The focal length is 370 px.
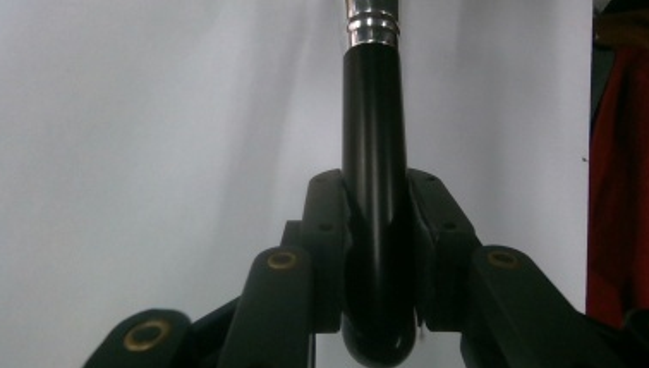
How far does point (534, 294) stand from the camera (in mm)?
59

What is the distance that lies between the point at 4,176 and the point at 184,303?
0.284ft

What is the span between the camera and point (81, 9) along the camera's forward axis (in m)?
0.172

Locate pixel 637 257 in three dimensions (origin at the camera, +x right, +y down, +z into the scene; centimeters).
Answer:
(17.8, 4.1, 20.4)

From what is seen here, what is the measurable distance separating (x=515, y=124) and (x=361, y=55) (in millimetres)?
106

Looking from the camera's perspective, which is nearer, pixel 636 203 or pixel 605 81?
pixel 636 203

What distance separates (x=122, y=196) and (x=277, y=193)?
0.197 ft

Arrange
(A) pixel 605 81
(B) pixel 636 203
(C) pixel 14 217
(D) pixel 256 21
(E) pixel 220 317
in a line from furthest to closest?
1. (A) pixel 605 81
2. (B) pixel 636 203
3. (D) pixel 256 21
4. (C) pixel 14 217
5. (E) pixel 220 317

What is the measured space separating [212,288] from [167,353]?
0.296 ft

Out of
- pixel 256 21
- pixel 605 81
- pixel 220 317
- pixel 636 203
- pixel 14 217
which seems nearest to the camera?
pixel 220 317

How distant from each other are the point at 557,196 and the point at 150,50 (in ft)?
0.636

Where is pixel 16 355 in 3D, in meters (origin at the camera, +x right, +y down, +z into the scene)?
(-0.104, 0.058, 0.130)

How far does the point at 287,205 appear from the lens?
15.2 centimetres

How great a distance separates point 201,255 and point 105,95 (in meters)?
0.081

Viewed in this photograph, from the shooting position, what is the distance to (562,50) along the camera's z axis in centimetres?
18.7

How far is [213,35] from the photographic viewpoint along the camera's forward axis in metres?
0.173

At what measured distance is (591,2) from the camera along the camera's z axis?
0.200 meters

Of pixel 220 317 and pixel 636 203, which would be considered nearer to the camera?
pixel 220 317

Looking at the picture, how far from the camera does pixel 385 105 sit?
0.098m

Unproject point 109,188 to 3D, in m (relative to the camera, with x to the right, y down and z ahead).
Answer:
(-0.085, 0.002, 0.149)

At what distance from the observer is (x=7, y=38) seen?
164 mm

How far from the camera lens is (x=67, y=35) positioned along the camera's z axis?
6.58 inches

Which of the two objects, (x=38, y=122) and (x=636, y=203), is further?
(x=636, y=203)
